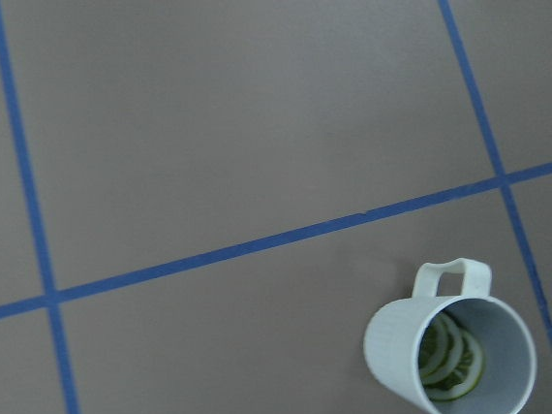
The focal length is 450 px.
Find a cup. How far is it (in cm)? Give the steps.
Position in the image: (393, 334)
Opposite edges: (410, 400), (504, 303)
Apparent span = √((504 − 410)² + (400 − 303)²) = 135 px
True span ≈ 9.2 cm
Distance from the camera = focal length × true span ÷ apparent span = 450 × 9.2 ÷ 135 = 30.7 cm
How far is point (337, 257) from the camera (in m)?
0.388
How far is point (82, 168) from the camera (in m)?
0.380
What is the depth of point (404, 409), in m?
0.377
